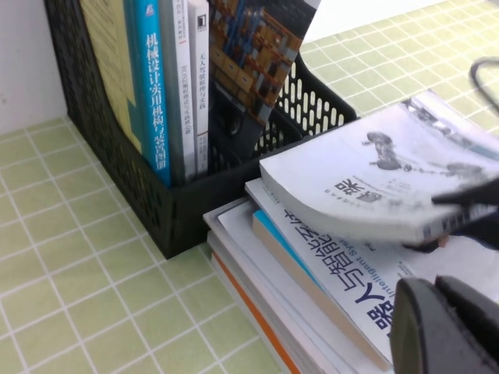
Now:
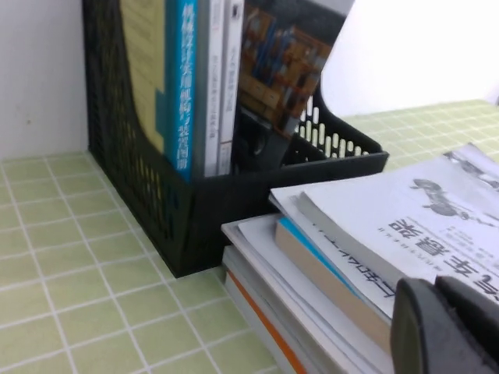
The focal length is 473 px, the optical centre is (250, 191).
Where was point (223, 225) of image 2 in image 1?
[204, 215]
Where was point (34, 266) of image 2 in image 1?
[38, 261]
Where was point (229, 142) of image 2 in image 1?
[205, 132]
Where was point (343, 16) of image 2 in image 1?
[313, 8]
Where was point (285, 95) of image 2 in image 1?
[258, 81]
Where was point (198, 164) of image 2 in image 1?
[177, 157]
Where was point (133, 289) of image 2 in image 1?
[130, 275]
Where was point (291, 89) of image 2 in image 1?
[264, 77]
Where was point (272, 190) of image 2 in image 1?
[247, 183]
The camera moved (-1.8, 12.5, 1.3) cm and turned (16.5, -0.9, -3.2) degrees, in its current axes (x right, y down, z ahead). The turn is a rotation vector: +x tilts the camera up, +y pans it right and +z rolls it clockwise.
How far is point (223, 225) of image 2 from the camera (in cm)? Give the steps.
In image 1: (204, 215)
Lens distortion: small
With the camera's turn undone = (204, 215) rotated by (-16.5, 0.9, 3.2) degrees = (204, 355)
Shift in y = 355 − 225 = 130 px
Pixels from centre = 355 − 191 = 164 px
Depth = (focal length × move down − pixels from centre × move ahead) ÷ shift = (473 × 12.5 − 164 × 1.3) ÷ 130 = (5912.5 − 213.2) ÷ 130 = 5699.3 ÷ 130 = 43.8 cm
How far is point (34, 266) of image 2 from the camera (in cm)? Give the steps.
In image 1: (38, 261)
Lens distortion: small
With the camera's turn undone = (38, 261) rotated by (-16.5, 0.9, 3.2) degrees = (21, 396)
Shift in y = 396 − 266 = 130 px
Pixels from centre = 396 − 191 = 205 px
Depth = (focal length × move down − pixels from centre × move ahead) ÷ shift = (473 × 12.5 − 205 × 1.3) ÷ 130 = (5912.5 − 266.5) ÷ 130 = 5646 ÷ 130 = 43.4 cm
